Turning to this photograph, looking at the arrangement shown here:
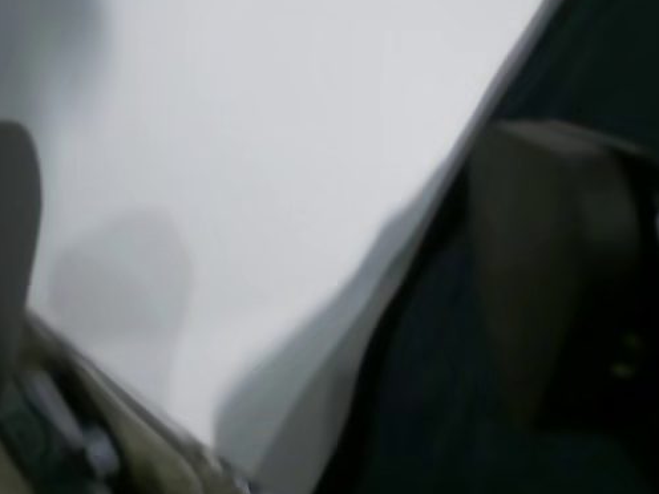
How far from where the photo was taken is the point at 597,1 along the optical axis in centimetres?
23.7

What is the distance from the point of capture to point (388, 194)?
0.732 ft

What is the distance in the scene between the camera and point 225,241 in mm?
216

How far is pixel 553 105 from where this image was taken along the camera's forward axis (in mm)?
235

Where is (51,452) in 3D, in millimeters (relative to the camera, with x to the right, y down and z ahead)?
(-71, 52, 184)

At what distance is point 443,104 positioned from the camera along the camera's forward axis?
225 mm

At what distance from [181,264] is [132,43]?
6.7cm

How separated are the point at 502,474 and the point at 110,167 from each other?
0.483ft

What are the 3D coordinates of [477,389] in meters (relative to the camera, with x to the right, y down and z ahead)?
(0.043, 0.042, 0.225)

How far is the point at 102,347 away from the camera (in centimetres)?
21.0

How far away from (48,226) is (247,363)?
0.071 meters

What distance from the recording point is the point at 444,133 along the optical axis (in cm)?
22.5

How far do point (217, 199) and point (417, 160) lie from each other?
0.063 m

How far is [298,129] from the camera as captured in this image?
218 mm

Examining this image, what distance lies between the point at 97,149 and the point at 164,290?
0.046 metres

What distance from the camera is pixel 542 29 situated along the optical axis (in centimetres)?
23.0

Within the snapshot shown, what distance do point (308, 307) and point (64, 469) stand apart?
0.080 meters

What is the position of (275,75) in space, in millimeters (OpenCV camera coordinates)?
(-17, -52, 215)
